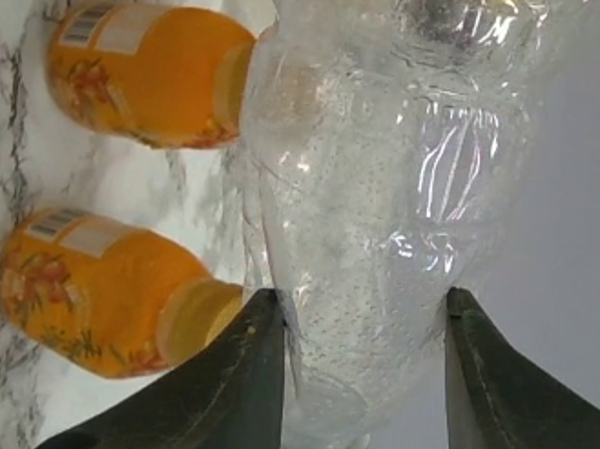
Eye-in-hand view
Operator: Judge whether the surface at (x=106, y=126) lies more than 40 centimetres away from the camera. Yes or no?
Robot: No
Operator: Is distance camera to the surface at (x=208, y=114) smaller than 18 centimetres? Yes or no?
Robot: No
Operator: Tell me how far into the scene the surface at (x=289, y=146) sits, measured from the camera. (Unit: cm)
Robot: ~15.8 centimetres
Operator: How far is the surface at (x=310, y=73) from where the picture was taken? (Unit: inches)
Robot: ~6.1 inches
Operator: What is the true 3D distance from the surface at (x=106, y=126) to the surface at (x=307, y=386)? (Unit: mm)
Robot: ~216 millimetres
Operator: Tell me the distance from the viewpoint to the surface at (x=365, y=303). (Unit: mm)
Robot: ~156 millimetres
